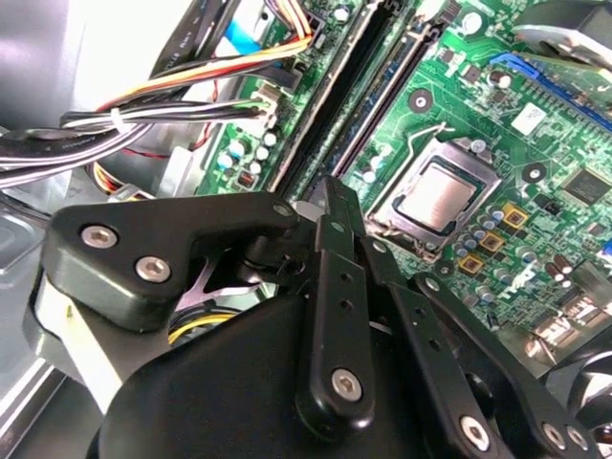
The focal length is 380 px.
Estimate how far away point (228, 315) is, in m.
0.22
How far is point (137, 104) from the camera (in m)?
0.14
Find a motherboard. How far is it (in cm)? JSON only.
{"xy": [466, 133], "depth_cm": 19.4}
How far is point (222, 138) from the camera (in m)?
0.20
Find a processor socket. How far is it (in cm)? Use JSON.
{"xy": [434, 193], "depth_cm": 20.5}
